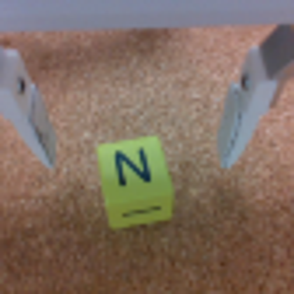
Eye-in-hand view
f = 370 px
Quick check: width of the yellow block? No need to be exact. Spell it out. thirty-three millimetres
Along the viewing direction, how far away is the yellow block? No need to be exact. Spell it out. one hundred eighty-three millimetres
